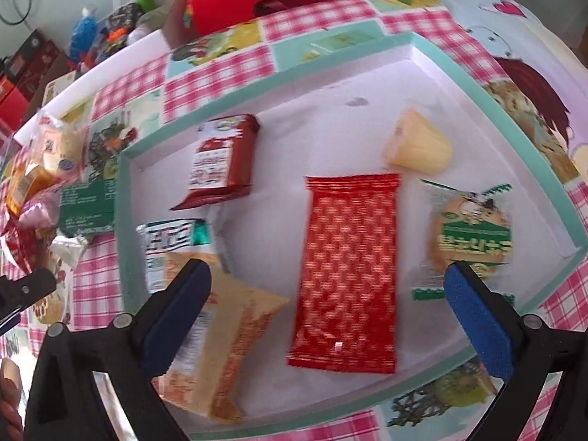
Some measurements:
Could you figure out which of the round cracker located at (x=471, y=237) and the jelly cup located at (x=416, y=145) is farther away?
the jelly cup
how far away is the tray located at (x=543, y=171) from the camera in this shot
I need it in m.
roughly 0.150 metres
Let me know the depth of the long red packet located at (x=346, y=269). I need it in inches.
roughly 6.1 inches
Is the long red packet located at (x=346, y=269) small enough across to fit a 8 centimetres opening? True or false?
true
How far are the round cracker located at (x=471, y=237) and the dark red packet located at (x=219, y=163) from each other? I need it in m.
roughly 0.167 metres
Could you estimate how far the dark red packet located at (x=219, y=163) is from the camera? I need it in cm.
roughly 18.5 centimetres
